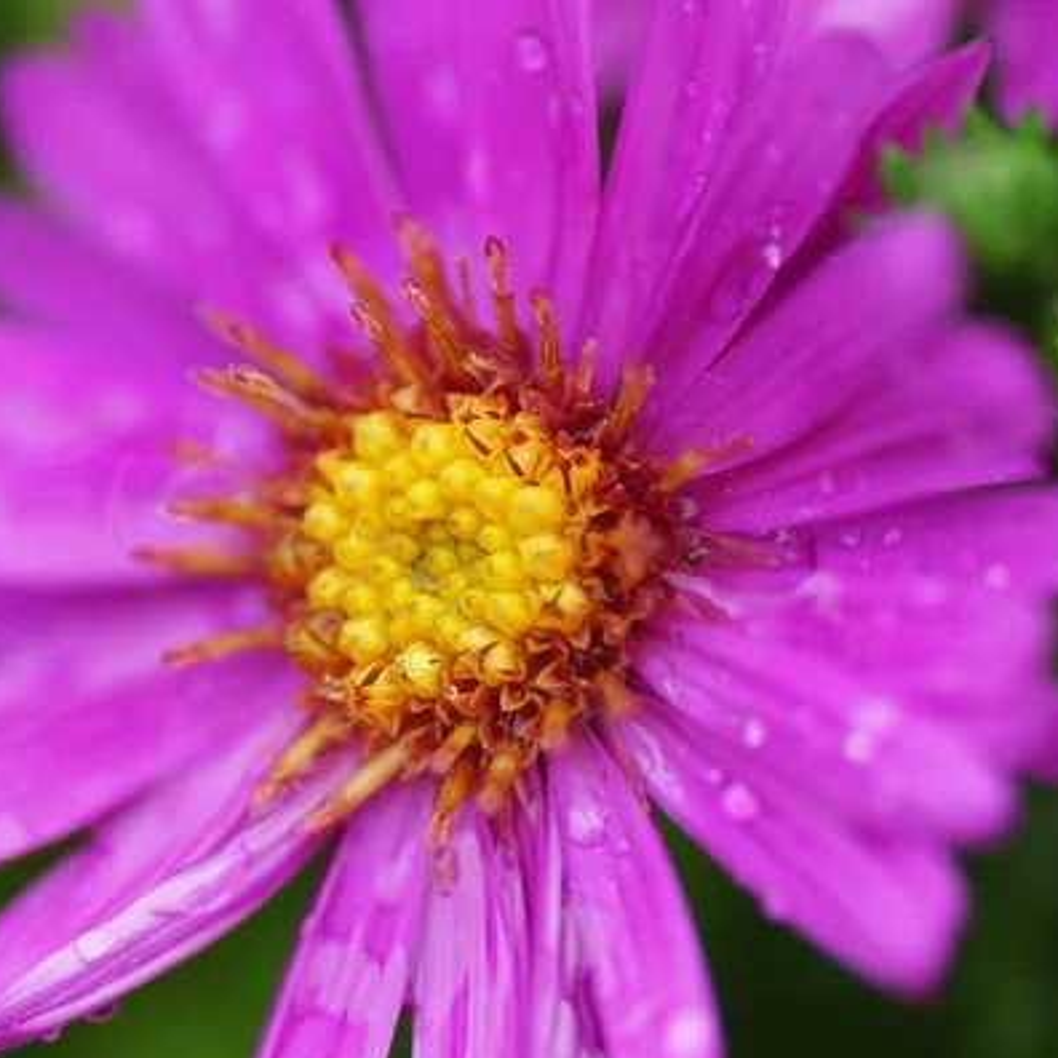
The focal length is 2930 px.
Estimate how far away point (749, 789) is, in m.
0.054
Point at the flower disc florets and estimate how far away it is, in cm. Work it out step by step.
Location: (455, 535)
Endpoints: (423, 236), (444, 829)
Size in pixels = sqrt((444 - 423)^2 + (829 - 236)^2) = 593 px
Physical size: about 1.3 cm
Depth = focal length * physical size / size in pixels = 2930 * 1.3 / 593 = 6.4 cm
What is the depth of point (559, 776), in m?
0.059
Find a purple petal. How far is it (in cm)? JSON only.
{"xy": [1, 511], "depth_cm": 6.8}
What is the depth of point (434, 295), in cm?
6.3
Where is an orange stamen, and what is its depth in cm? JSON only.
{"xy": [263, 351], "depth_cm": 6.5}
